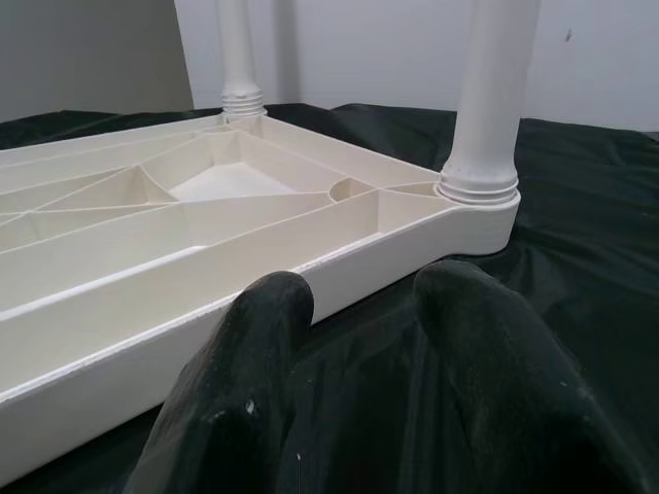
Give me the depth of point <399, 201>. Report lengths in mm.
249 millimetres

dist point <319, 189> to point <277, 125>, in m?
0.114 metres

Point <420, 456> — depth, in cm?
12.8 centimetres

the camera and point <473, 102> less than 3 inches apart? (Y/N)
N

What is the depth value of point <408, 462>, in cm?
12.6 centimetres

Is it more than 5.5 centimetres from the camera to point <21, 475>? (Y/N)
Y

